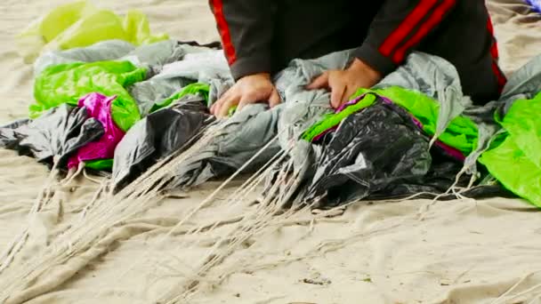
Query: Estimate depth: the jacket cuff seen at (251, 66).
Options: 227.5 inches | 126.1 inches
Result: 126.1 inches
